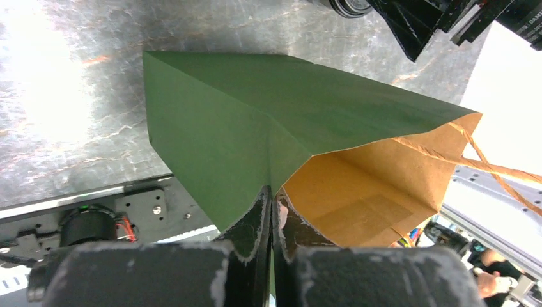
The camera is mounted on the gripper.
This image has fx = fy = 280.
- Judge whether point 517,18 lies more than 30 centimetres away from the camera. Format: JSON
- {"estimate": false}
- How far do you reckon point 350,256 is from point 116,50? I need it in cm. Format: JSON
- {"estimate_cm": 35.7}
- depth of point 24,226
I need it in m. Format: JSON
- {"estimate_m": 0.335}
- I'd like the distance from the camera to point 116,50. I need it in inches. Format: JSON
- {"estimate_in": 12.1}
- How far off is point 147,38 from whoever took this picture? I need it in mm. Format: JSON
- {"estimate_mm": 317}
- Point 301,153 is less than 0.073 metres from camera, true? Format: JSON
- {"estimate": false}
